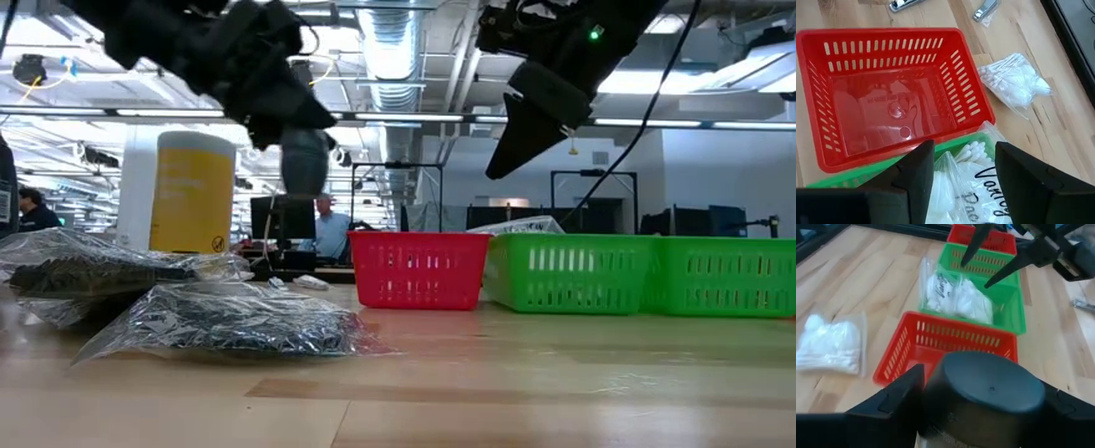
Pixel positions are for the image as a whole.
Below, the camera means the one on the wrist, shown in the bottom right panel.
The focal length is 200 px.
Q1. What's the camera depth reading for the small dark round container at (983, 392) in inches? Just the number.
A1. 2.6

Q2. depth check: pixel (985, 420) beyond the green basket at (979, 283)?
A2. No

Q3. Estimate how far from the lens pixel (1019, 407) is. In inches, please. Just the number.
A3. 2.5

